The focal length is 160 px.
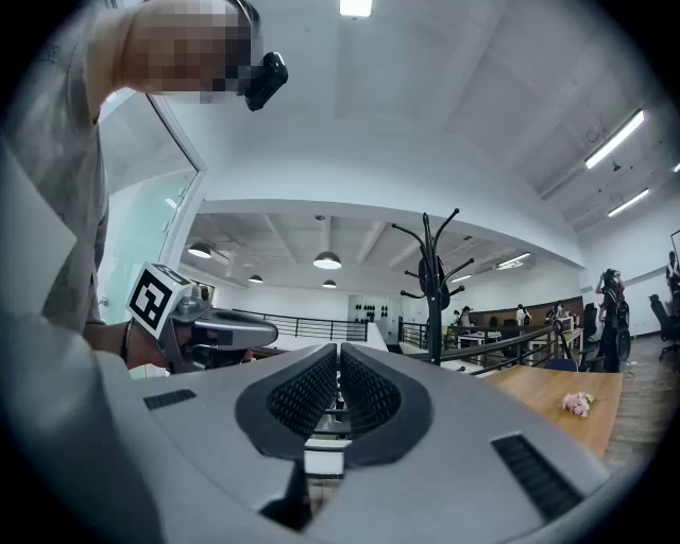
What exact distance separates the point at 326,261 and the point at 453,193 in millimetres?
2125

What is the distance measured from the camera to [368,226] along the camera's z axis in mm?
4069

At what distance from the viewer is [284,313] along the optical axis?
602.6cm

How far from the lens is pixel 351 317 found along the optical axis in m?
6.471

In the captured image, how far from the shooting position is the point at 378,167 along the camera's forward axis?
1408mm

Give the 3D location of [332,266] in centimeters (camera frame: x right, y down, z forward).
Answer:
(-16.6, -2.7, 297.9)

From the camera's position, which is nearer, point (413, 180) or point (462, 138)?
point (413, 180)

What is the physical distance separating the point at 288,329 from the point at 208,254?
4.199m

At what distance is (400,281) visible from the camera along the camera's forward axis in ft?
20.907

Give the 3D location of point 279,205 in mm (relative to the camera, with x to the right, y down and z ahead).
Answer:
(-528, -538, 1292)

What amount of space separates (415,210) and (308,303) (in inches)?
222.13

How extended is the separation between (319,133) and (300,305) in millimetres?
5750

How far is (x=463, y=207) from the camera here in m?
1.372

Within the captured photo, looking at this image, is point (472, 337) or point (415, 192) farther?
point (472, 337)

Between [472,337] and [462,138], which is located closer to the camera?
[462,138]

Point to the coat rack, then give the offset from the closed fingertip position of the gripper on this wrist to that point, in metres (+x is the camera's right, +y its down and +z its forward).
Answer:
[431, 318], offset (0.372, 0.150, 0.472)

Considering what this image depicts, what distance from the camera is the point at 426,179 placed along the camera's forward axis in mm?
1436

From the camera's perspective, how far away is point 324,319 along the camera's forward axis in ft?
20.346
